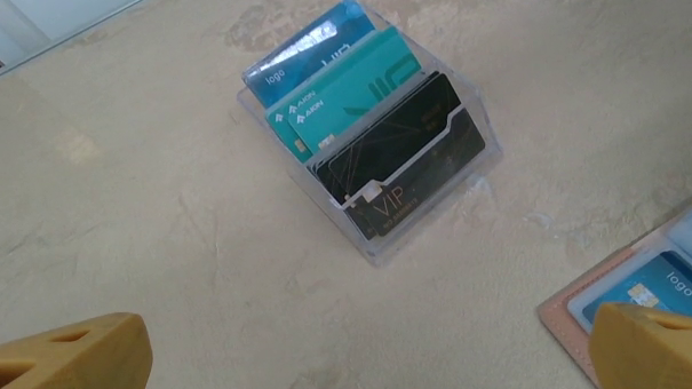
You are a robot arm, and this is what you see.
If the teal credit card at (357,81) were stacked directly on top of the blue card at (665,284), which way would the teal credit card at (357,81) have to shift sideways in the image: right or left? right
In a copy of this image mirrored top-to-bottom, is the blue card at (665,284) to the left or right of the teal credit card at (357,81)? right
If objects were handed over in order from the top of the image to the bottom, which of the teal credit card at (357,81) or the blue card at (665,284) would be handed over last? the blue card
